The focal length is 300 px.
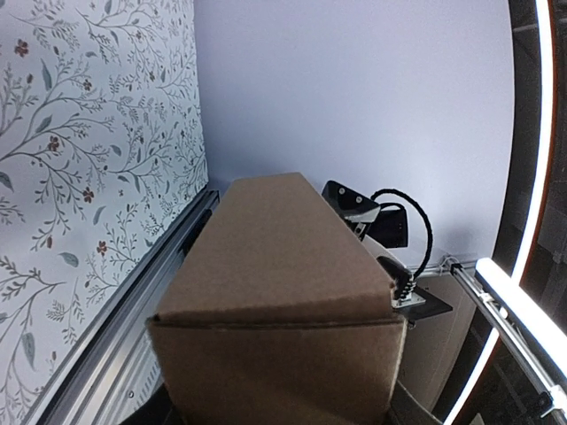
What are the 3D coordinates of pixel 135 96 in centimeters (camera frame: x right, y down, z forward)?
(-21.0, -16.1, 38.1)

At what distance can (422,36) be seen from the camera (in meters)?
0.67

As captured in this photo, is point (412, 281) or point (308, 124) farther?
point (308, 124)

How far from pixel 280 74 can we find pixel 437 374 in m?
3.83

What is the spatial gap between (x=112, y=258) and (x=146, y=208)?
11.7cm

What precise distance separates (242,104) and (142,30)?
380 mm

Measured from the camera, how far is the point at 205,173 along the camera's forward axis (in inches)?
29.35

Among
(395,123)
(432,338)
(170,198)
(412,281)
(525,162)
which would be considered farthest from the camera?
(432,338)

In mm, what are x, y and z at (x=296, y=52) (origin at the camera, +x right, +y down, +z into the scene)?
(40, -396, 700)

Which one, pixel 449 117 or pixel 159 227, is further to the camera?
pixel 449 117

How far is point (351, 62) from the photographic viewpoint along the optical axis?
0.70m

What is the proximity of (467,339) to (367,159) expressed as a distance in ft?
10.30

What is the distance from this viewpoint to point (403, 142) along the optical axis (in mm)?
773

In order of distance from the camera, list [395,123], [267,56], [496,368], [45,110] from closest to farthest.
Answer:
[45,110] < [267,56] < [395,123] < [496,368]

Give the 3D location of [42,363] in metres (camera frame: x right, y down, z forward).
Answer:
(-0.206, 0.135, 0.181)

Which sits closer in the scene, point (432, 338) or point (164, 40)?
point (164, 40)

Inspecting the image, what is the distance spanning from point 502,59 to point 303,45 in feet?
2.05

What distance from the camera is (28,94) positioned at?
0.607ft

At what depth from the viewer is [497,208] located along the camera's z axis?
836 millimetres

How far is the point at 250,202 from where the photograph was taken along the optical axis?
0.14 meters

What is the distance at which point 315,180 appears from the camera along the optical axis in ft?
2.65

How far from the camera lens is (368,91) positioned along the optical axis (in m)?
0.73

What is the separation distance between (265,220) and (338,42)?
2.430 feet
